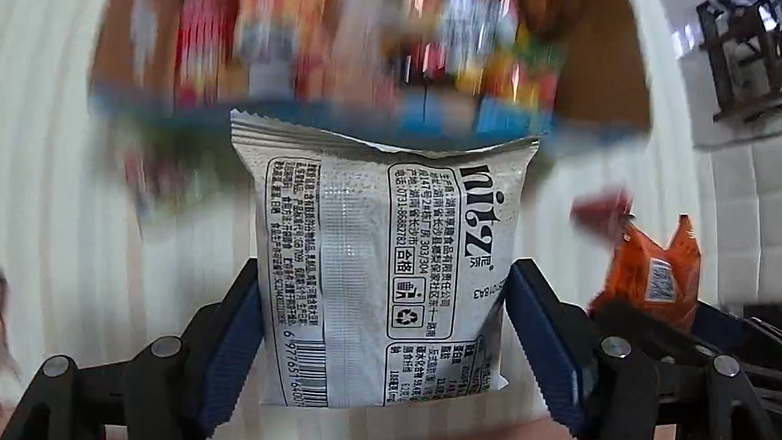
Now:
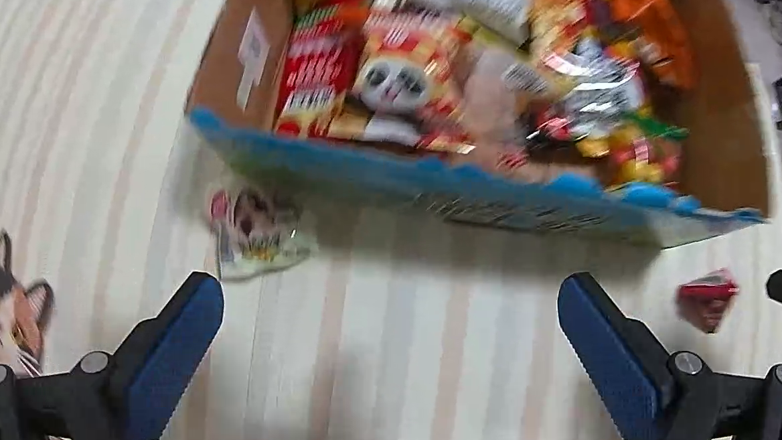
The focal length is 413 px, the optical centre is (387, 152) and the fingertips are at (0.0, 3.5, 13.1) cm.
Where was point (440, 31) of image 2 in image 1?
out of view
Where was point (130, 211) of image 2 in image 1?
[58, 186]
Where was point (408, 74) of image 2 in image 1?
[278, 32]
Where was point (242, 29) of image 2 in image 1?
[130, 5]
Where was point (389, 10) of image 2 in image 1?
out of view
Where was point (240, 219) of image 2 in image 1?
[150, 175]
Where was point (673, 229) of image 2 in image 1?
[563, 148]
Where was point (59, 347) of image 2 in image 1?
[17, 329]
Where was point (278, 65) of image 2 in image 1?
[171, 33]
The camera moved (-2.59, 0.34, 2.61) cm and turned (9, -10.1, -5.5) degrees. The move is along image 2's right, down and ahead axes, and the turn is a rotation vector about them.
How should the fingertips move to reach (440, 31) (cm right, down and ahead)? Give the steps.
Same point in image 1: out of view, so can't triangulate
Depth by eye: about 22.3 cm
Right of the camera: about 2.9 cm
Down from the camera: about -6.7 cm
Offset = (right, down, depth) - fingertips = (2.9, -6.7, 22.3) - (0.0, 3.5, 13.1) = (2.9, -10.2, 9.2) cm
Between the fingers? no
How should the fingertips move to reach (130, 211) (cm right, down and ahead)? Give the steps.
Same point in image 1: (58, 186)
Lens distortion: too large to triangulate
Depth by eye: about 23.7 cm
Right of the camera: about -17.3 cm
Down from the camera: about 4.0 cm
Offset = (right, down, depth) - fingertips = (-17.3, 4.0, 23.7) - (0.0, 3.5, 13.1) = (-17.3, 0.5, 10.6) cm
Between the fingers? no
